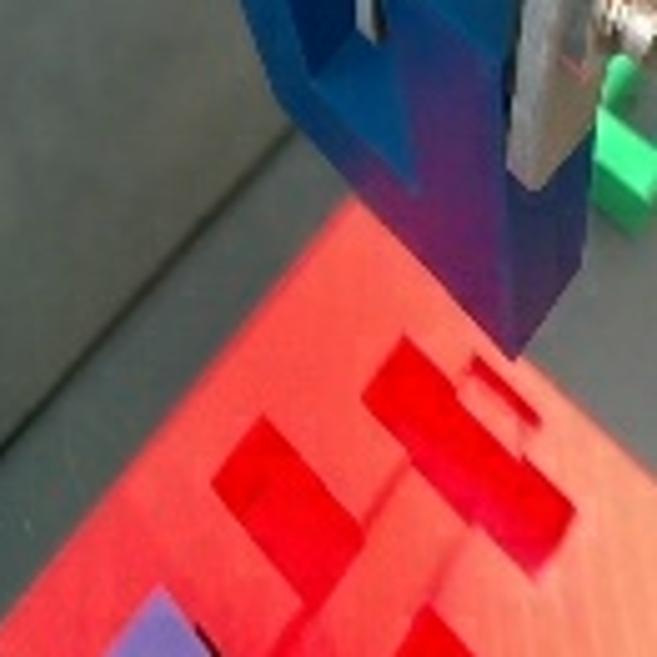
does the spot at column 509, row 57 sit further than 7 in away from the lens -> no
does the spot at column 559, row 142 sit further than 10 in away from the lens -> no
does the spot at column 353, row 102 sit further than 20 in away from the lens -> no
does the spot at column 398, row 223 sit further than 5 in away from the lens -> yes
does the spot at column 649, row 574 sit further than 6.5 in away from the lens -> yes
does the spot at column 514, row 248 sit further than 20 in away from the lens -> no
